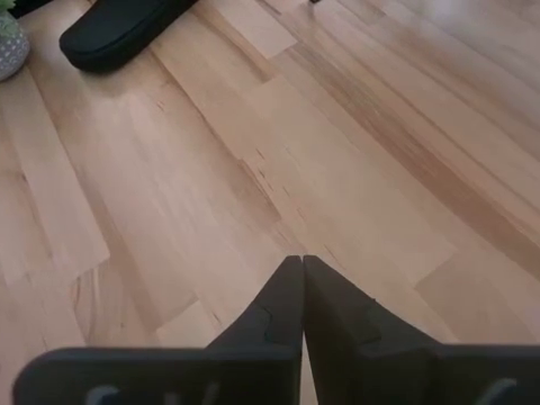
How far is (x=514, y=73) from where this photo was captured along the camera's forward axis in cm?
34.0

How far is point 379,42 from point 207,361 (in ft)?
1.351

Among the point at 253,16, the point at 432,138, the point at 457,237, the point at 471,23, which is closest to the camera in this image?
the point at 457,237

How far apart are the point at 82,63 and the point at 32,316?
26.4 cm

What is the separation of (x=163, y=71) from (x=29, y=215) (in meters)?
0.205

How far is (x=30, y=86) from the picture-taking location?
437 mm

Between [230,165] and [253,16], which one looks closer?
[230,165]

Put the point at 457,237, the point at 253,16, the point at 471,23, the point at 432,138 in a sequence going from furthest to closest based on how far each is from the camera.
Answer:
1. the point at 253,16
2. the point at 471,23
3. the point at 432,138
4. the point at 457,237

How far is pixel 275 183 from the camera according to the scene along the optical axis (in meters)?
0.325

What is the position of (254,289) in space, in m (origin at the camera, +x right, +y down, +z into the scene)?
(-0.012, 0.068, 0.286)

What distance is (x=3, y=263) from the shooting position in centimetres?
33.1

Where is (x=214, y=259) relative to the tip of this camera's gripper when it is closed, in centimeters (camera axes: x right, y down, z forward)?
(-5.6, 2.8, 19.3)

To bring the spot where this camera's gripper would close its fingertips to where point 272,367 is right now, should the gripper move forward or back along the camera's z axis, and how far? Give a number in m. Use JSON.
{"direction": "back", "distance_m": 0.074}

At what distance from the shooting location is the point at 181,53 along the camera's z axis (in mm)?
420

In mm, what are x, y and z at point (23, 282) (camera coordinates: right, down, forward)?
(-217, 71, 319)

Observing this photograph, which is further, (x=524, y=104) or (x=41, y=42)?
(x=41, y=42)

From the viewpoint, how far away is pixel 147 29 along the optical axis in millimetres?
418

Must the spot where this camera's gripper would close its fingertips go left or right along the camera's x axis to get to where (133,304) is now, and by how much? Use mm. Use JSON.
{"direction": "left", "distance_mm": 121}

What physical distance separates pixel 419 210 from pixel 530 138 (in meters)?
0.119

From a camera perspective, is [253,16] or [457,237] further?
[253,16]

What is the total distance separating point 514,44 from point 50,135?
487 mm

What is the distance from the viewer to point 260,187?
32.5 cm

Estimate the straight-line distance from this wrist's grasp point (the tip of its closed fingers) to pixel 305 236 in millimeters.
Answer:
191

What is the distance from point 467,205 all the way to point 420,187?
0.038 meters

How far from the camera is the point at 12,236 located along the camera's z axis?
34.3cm

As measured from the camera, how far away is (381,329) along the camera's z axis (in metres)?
0.063

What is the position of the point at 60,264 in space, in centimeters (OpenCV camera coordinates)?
(-18.6, 5.5, 32.2)
